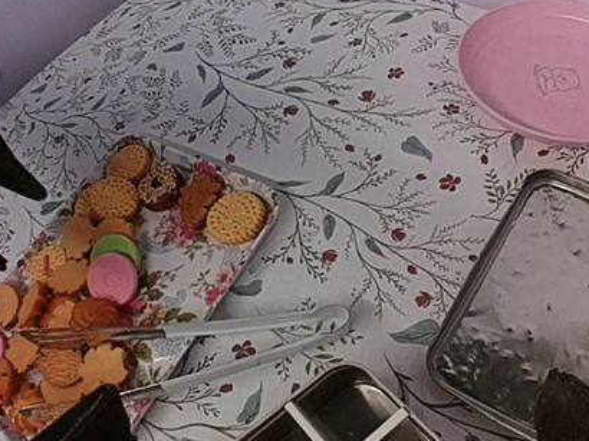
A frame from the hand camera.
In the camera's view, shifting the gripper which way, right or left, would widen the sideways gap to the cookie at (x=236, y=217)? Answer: right
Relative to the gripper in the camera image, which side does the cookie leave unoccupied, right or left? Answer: right
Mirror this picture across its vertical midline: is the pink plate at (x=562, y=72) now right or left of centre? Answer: left
